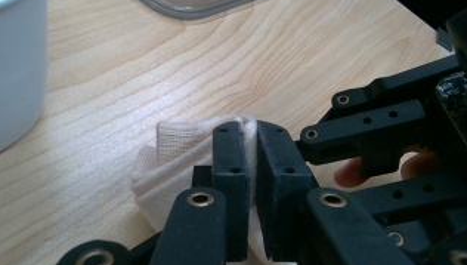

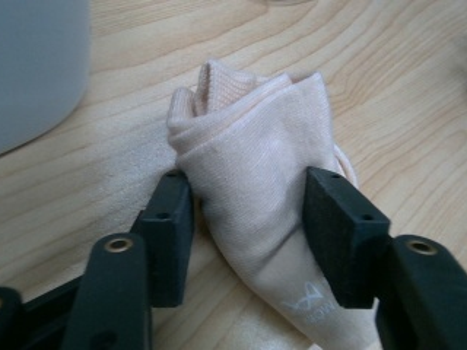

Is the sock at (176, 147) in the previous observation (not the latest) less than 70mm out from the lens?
Nope
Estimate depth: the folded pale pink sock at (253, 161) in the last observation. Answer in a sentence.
It's roughly 85mm from the lens.
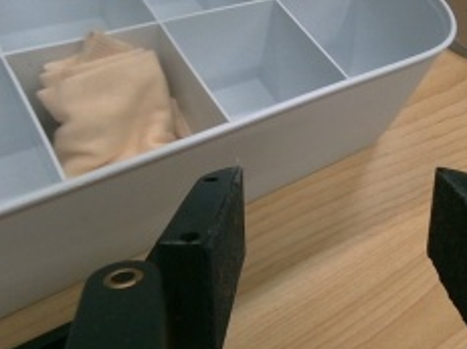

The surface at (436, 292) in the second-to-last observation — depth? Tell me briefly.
54mm from the camera.
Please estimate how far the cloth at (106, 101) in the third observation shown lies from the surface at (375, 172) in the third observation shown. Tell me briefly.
approx 143mm
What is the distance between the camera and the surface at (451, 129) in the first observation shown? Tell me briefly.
119mm or so.
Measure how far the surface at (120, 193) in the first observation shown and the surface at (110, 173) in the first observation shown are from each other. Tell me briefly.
Straight line: 11mm.
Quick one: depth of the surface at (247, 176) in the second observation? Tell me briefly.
Roughly 85mm from the viewpoint.
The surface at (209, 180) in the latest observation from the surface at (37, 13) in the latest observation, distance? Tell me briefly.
Just about 207mm.
